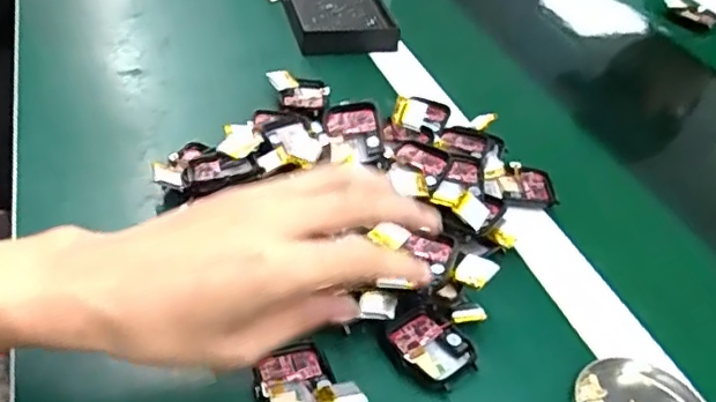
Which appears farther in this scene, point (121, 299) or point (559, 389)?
point (559, 389)

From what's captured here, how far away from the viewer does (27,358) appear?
322 millimetres

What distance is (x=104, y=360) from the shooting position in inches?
13.46

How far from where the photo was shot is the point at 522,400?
14.05 inches

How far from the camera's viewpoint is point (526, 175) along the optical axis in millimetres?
489

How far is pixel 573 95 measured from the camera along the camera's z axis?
1318 millimetres

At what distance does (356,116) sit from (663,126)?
1058mm

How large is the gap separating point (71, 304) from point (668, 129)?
1270mm

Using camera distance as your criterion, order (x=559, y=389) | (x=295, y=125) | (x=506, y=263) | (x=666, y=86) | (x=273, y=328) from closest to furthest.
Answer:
1. (x=273, y=328)
2. (x=559, y=389)
3. (x=506, y=263)
4. (x=295, y=125)
5. (x=666, y=86)

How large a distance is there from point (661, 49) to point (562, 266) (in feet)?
3.106

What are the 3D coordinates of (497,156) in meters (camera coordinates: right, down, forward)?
(0.100, -0.032, 0.498)

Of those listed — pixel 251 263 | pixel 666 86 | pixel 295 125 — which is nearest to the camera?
pixel 251 263

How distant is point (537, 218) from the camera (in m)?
0.466

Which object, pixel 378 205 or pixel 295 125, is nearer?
pixel 378 205

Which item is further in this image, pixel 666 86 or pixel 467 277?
pixel 666 86

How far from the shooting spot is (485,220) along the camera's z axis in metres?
0.418

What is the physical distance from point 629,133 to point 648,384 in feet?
3.470

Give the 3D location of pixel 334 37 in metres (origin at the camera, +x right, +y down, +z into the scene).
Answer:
(-0.021, -0.144, 0.594)

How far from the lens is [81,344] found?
0.275 meters

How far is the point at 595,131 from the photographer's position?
1344 mm

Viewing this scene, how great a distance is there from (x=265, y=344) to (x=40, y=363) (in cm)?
12.1

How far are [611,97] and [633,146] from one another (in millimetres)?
112

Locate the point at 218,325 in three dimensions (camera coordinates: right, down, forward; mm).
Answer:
(-57, 51, 276)
